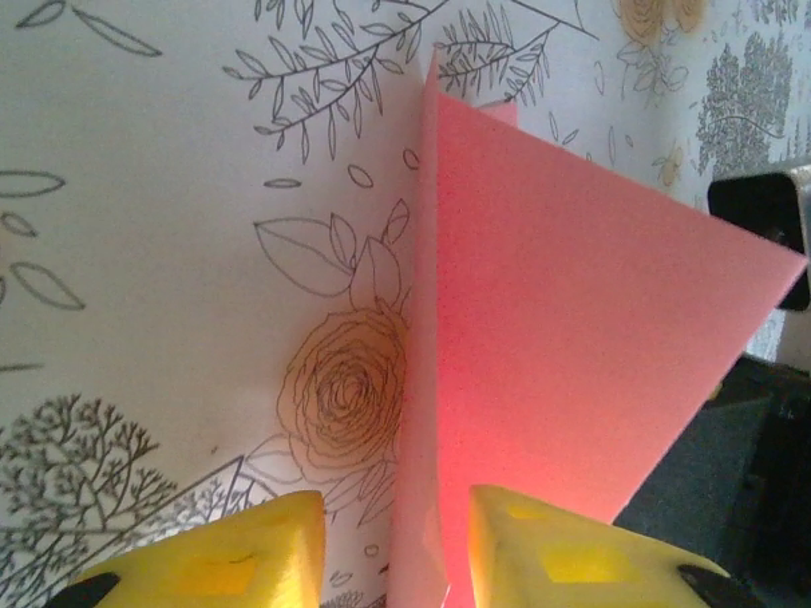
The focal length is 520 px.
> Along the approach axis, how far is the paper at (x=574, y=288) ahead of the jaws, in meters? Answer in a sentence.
Only counting the approach direction, the paper at (x=574, y=288) is forward of the fingertip plane by 0.041 m.
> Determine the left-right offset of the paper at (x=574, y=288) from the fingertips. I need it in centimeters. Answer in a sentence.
Compared with the fingertips, the paper at (x=574, y=288) sits off to the side by 4.1 cm right.
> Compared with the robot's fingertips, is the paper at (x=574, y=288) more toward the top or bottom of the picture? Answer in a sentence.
The paper at (x=574, y=288) is nearer the top of the picture than the robot's fingertips.
